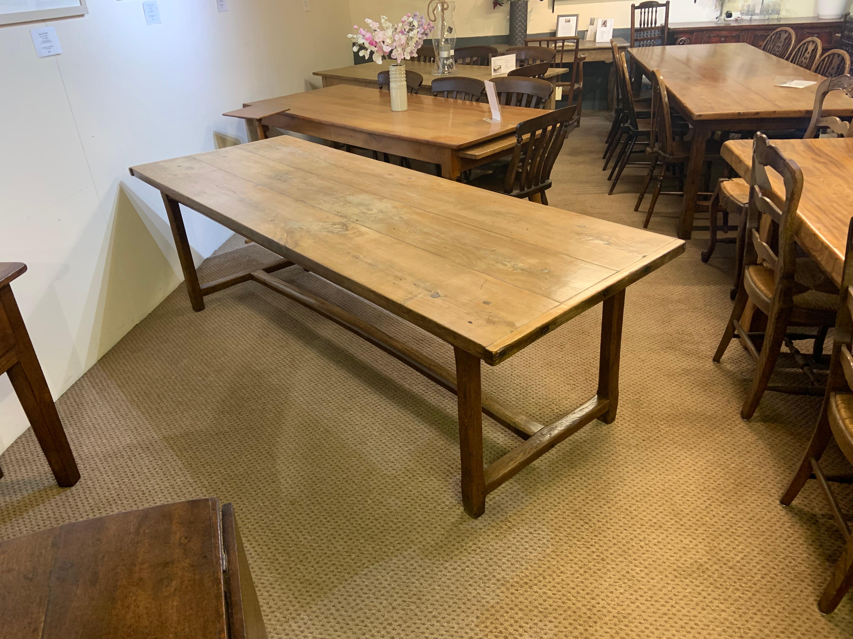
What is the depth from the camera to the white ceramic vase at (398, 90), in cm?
343.9
